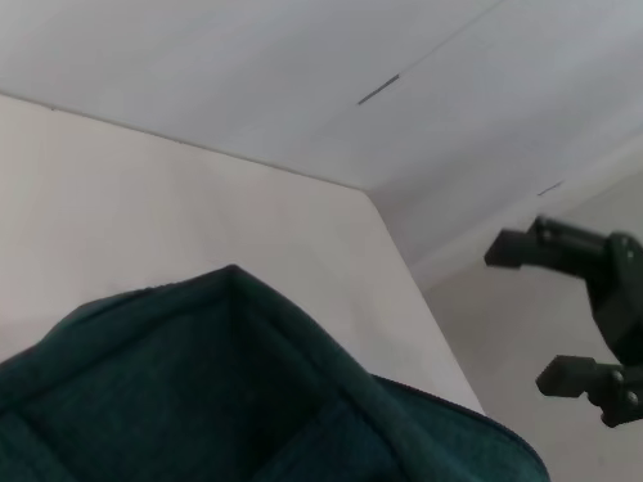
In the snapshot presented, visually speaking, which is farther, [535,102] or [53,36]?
[535,102]

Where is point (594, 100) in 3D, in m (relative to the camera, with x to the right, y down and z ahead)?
(0.347, -0.179, 1.014)

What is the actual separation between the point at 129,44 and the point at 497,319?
1414 millimetres

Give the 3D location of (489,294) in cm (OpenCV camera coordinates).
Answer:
(37.3, 12.1, 175.8)

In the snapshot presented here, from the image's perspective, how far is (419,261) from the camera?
1488 millimetres

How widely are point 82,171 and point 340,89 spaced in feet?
0.797

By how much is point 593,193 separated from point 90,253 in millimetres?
1373

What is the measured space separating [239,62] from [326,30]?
2.55 inches

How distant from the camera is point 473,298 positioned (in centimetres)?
177.3

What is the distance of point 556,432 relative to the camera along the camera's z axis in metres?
1.728

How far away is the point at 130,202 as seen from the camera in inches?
20.25

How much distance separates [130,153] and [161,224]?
0.184 feet

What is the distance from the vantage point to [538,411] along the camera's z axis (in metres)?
1.735

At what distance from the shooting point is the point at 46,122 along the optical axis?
481 mm

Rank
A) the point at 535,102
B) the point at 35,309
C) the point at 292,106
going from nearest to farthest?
1. the point at 35,309
2. the point at 292,106
3. the point at 535,102

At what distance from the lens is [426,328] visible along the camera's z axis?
87.1 cm

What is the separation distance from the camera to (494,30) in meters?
0.673

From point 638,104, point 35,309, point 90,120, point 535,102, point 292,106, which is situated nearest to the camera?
point 35,309

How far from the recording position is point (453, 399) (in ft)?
2.728

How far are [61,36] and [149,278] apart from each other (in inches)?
6.03

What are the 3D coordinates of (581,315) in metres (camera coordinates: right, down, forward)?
(0.550, 0.158, 1.684)

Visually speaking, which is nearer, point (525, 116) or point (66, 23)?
point (66, 23)

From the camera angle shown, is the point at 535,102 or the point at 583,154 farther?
the point at 583,154
